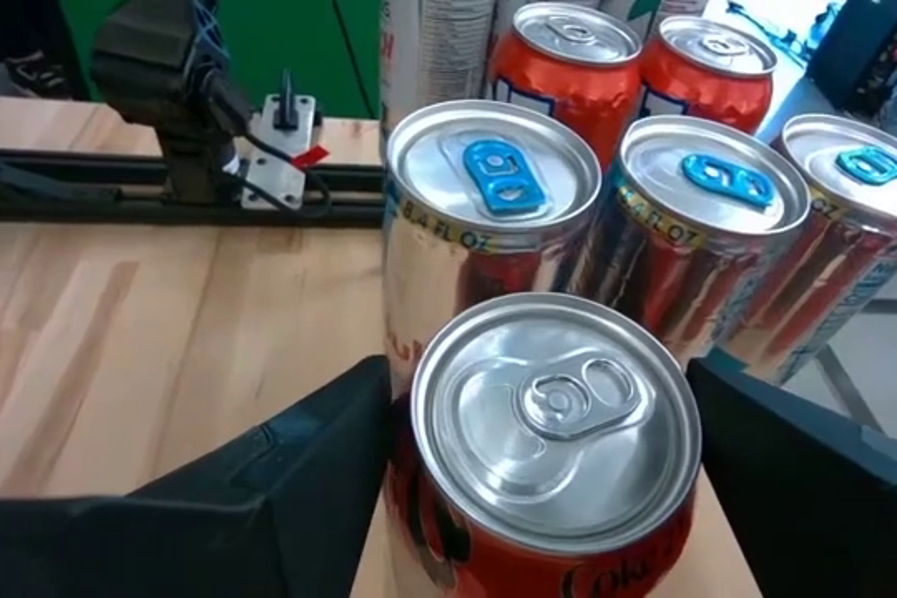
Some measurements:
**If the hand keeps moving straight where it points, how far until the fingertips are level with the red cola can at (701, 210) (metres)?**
~0.034 m

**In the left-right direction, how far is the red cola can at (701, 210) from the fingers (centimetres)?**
Right 3.8 cm

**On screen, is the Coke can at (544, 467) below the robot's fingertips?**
Yep

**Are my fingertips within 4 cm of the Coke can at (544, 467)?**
Yep

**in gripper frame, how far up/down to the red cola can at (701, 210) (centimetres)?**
Up 2.8 cm

